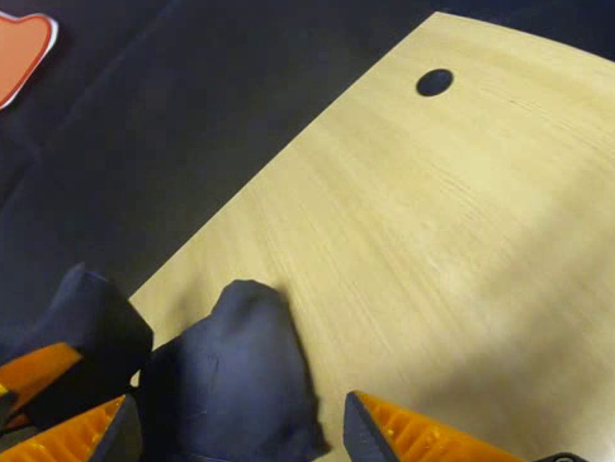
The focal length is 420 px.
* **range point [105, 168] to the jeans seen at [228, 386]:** 38.9 centimeters
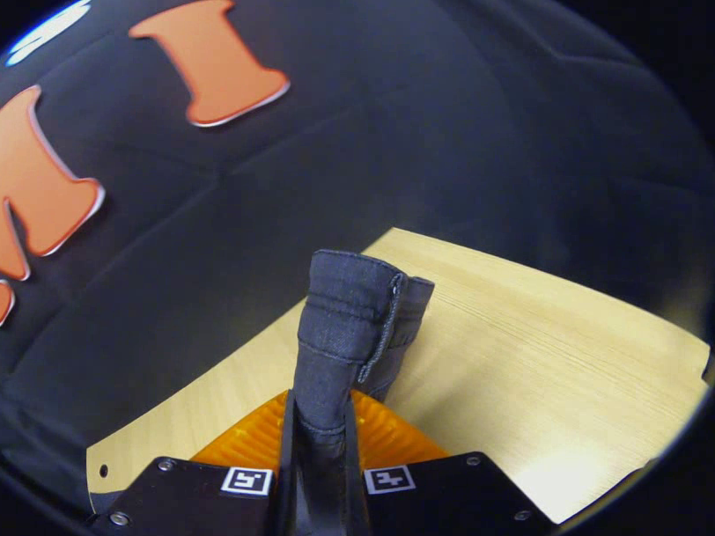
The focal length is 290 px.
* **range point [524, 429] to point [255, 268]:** 37.3 centimeters
